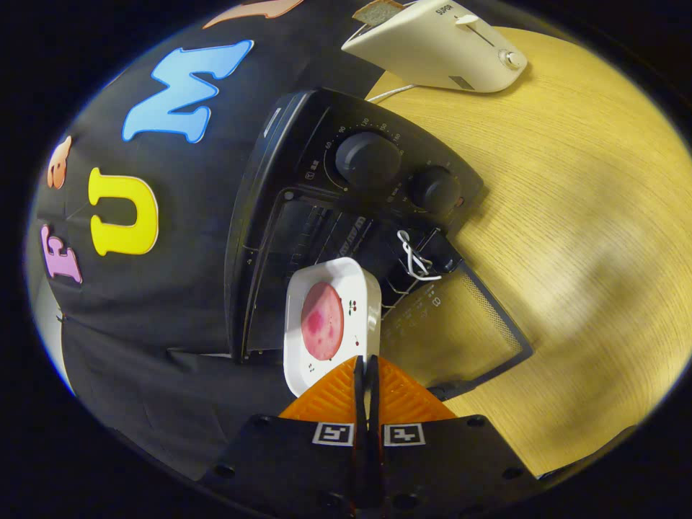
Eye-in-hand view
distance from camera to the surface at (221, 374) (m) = 0.575
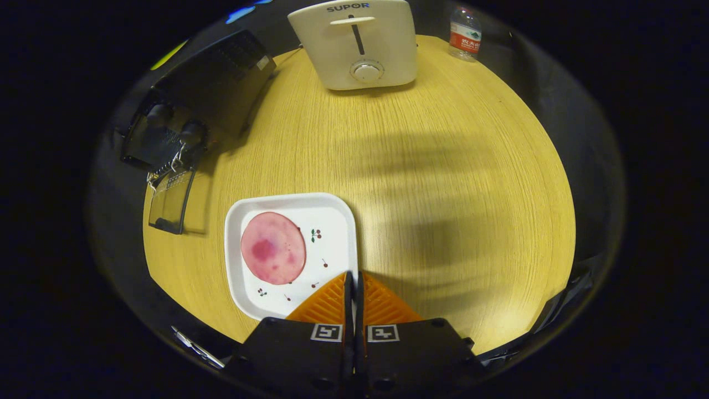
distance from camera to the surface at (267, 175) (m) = 0.178
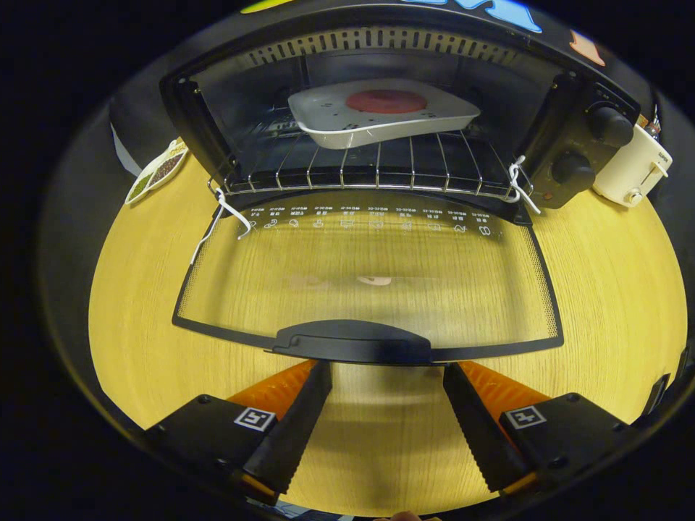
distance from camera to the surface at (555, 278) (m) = 0.142
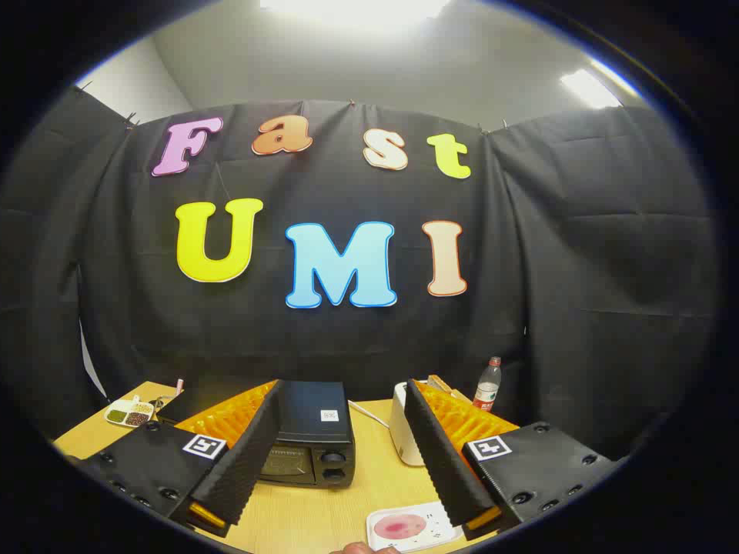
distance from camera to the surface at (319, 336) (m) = 0.734
